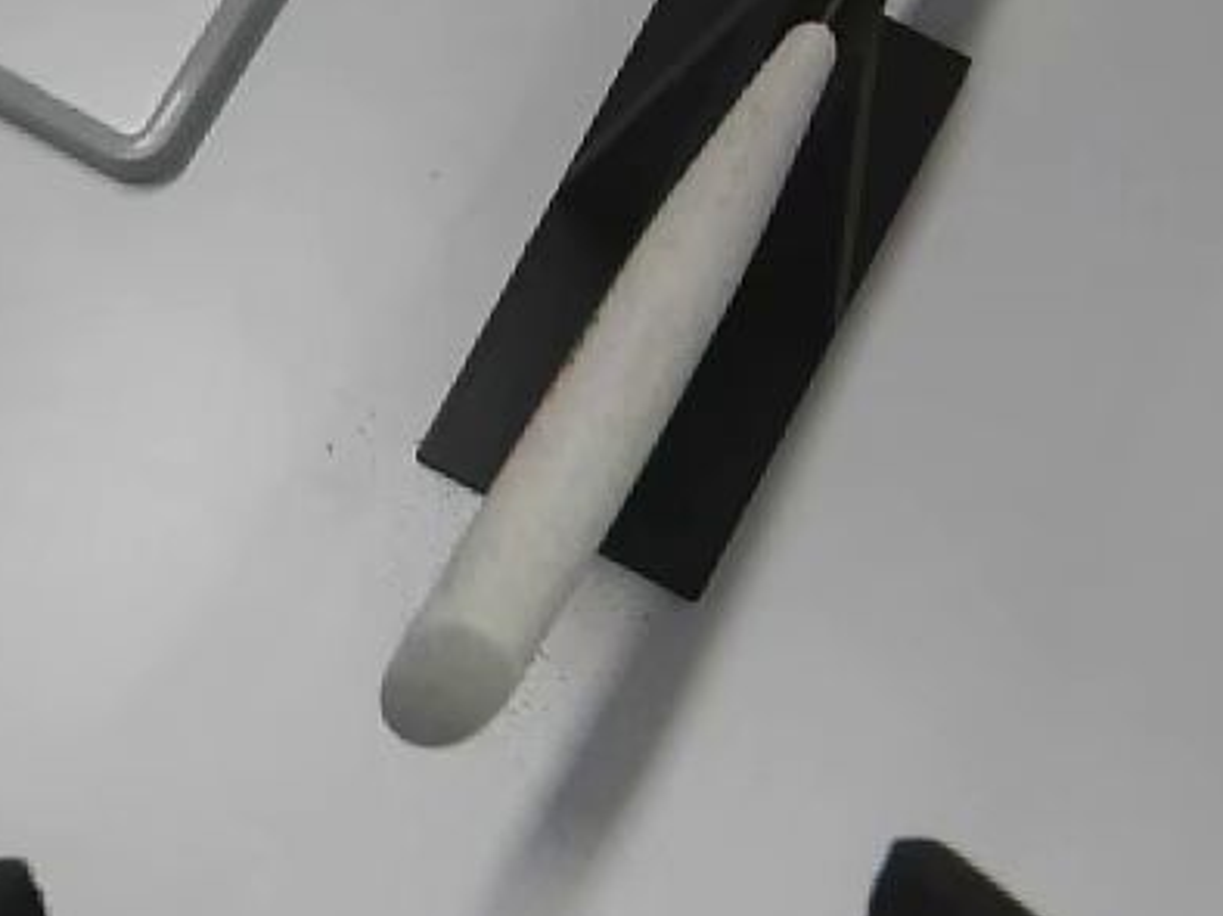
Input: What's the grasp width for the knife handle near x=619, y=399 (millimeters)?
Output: Maybe 18 millimeters.
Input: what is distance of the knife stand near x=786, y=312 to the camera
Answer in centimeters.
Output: Approximately 37.8 centimeters.
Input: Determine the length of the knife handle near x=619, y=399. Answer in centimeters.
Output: around 13.5 centimeters
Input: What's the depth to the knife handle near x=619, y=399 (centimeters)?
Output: Estimated at 23.0 centimeters.
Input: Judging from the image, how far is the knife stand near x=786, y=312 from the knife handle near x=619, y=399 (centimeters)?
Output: My estimate is 16.5 centimeters.
